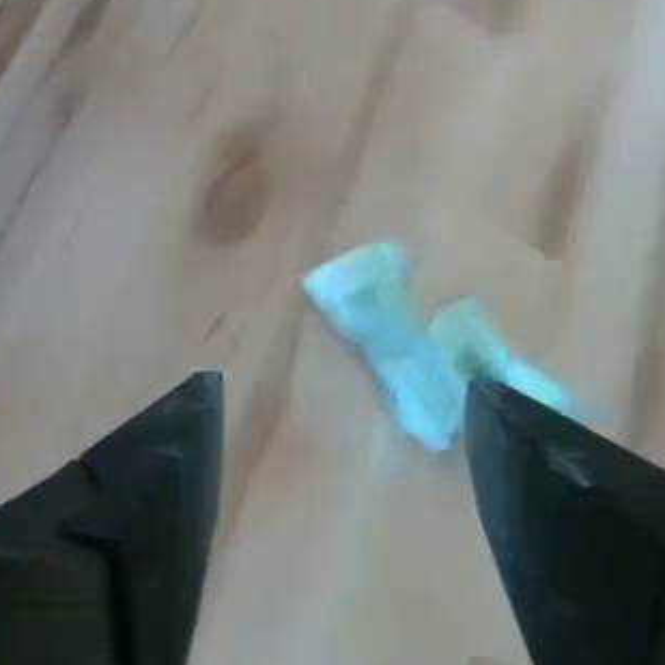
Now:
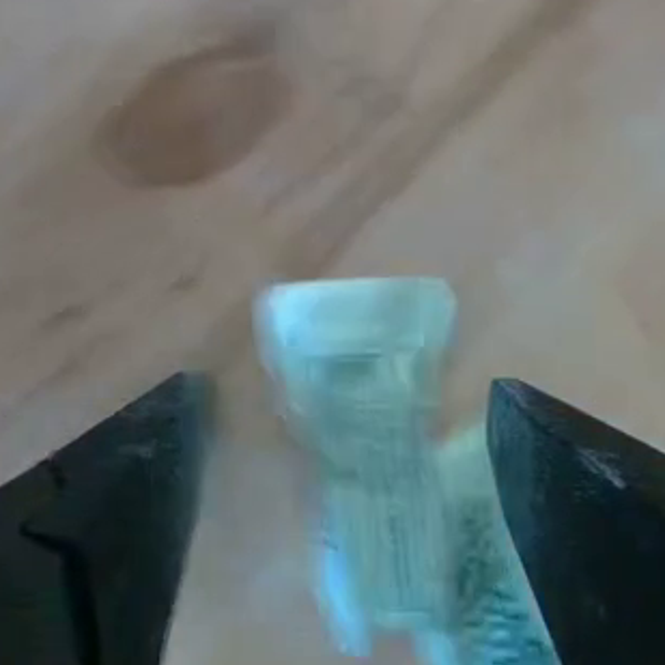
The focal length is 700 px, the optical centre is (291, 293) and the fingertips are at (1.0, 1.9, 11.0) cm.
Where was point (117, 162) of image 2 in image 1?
[206, 238]
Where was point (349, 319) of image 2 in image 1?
[353, 275]
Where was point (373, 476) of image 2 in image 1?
[408, 356]
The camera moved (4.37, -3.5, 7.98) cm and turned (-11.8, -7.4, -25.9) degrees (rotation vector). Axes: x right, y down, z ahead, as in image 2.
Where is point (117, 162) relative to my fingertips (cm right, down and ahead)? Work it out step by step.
In image 1: (206, 238)
Lens distortion: small
Without the rotation = (206, 238) rotated by (11.8, 7.4, 25.9) degrees = (359, 81)
Shift in x = 359 - 117 = 242 px
Pixels from centre = 359 - 291 = 68 px
Depth = (focal length × move right - pixels from centre × move ahead) / shift = (700 × 4.37 - 68 × 7.98) / 242 = (3059 - 542.64) / 242 = 2516.36 / 242 = 10.4 cm
Right of the camera = (x - centre x) × depth / focal length = (117 - 291) × 10.4 / 700 = -2.6 cm
Down from the camera = (y - centre y) × depth / focal length = (162 - 293) × 10.4 / 700 = -1.9 cm
Offset = (right, down, depth) - fingertips = (-2.6, -1.9, 10.4) - (1.0, 1.9, 11.0) = (-3.6, -3.8, -0.6) cm
If I closed now, would that point be between the fingertips? no
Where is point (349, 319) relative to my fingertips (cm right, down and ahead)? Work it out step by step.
In image 1: (353, 275)
Lens distortion: small
Without the rotation = (353, 275) rotated by (11.8, 7.4, 25.9) degrees = (480, 182)
Shift in y = 182 - 319 = -137 px
Pixels from centre = 182 - 293 = -111 px
Depth = (focal length × move down - pixels from centre × move ahead) / shift = (700 × (-3.5) - (-111) × 7.98) / (-137) = (-2450 - (-885.78)) / (-137) = -1564.22 / (-137) = 11.4 cm
Right of the camera = (x - centre x) × depth / focal length = (349 - 291) × 11.4 / 700 = 0.9 cm
Down from the camera = (y - centre y) × depth / focal length = (319 - 293) × 11.4 / 700 = 0.4 cm
Offset = (right, down, depth) - fingertips = (0.9, 0.4, 11.4) - (1.0, 1.9, 11.0) = (-0.1, -1.5, 0.4) cm
If I closed now, would that point be between the fingertips? maybe
